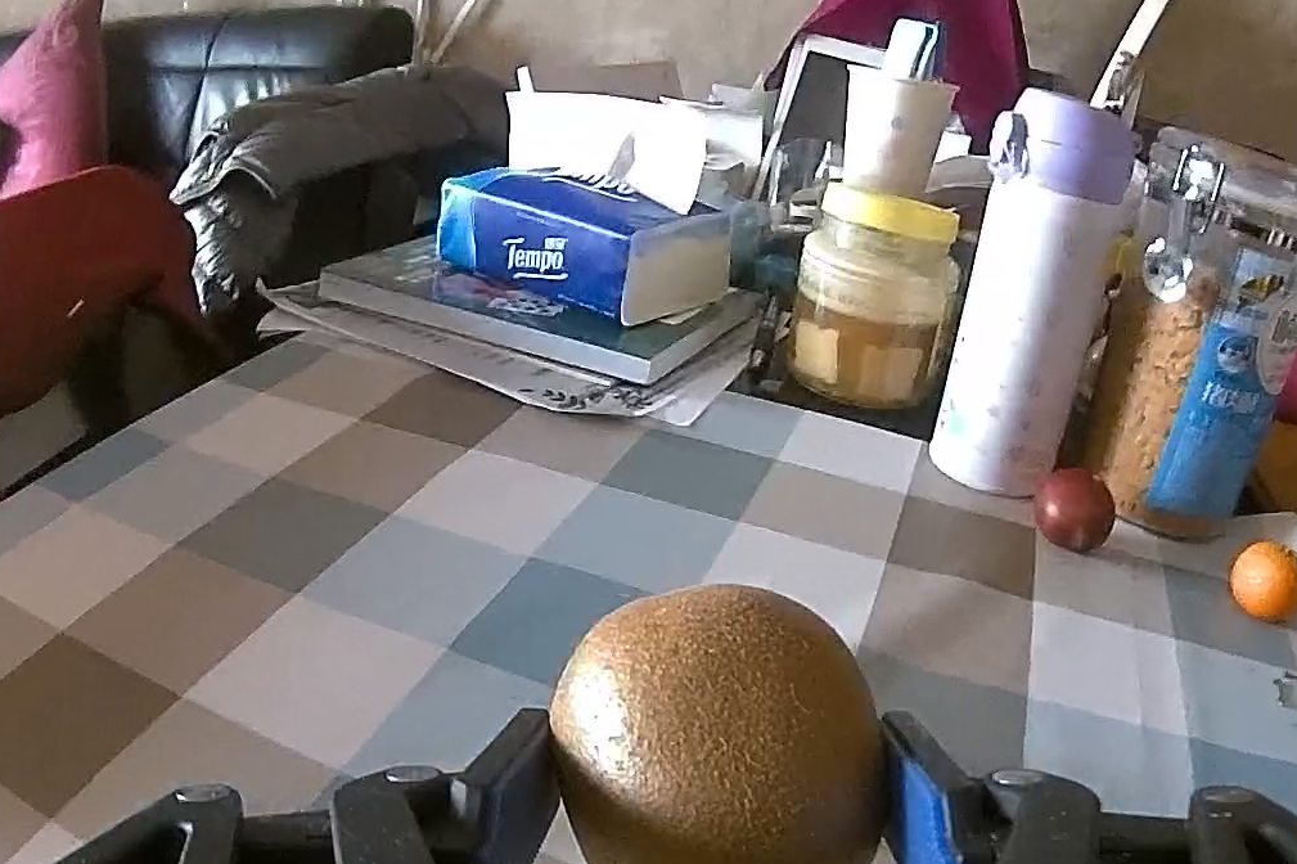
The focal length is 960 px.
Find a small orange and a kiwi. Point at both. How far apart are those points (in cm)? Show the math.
Small orange: at (1273, 581), depth ≈ 37.6 cm
Kiwi: at (715, 721), depth ≈ 12.7 cm
Difference in the image plane ≈ 24.6 cm
Depth difference = 37.6 - 12.7 = 24.9 cm
Distance = √(difference in the image plane² + depth difference²) = √(24.6² + 24.9²) = 35.0 cm
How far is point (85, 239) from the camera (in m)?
0.45
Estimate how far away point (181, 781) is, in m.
0.24
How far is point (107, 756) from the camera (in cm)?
23.6
